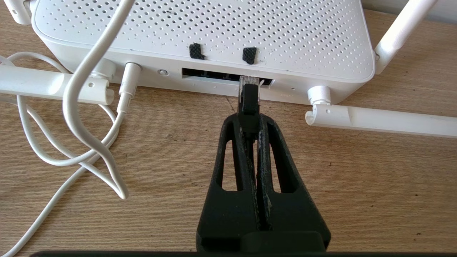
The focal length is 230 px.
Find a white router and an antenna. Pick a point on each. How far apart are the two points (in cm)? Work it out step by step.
White router: at (189, 38), depth ≈ 13.3 cm
Antenna: at (407, 29), depth ≈ 14.5 cm
Difference across the image ≈ 13.4 cm
Depth difference = 14.5 − 13.3 = 1.2 cm
Distance = √(difference across the image² + depth difference²) = √(13.4² + 1.2²) = 13.5 cm
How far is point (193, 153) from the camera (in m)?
0.146
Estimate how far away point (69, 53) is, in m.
0.129
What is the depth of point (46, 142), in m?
0.134
